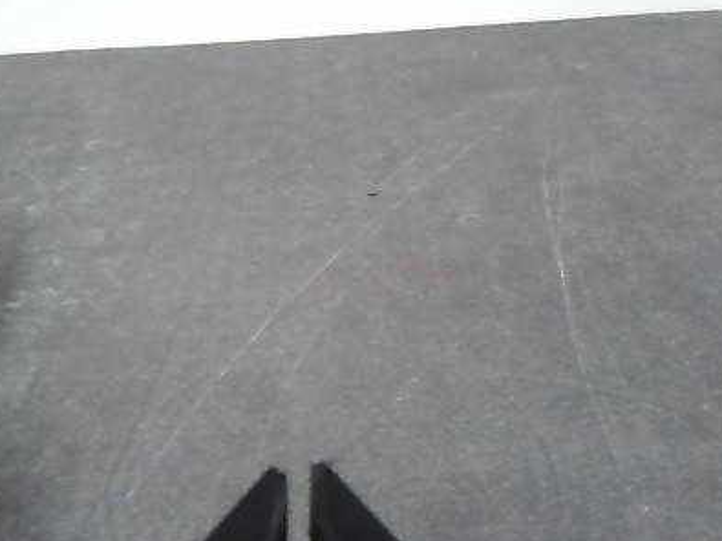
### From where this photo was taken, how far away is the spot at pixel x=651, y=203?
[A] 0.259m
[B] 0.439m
B

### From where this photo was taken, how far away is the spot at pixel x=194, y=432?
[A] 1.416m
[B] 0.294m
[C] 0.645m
B

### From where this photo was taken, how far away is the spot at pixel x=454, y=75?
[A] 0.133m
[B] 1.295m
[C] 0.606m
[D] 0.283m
C

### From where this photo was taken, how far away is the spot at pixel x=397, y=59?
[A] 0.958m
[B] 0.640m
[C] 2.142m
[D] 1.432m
B

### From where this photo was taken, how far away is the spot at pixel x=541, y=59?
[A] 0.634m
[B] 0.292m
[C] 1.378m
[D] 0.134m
A

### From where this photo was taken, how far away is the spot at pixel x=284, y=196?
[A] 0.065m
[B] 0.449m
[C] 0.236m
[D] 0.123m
B

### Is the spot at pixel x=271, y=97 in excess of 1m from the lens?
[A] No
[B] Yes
A

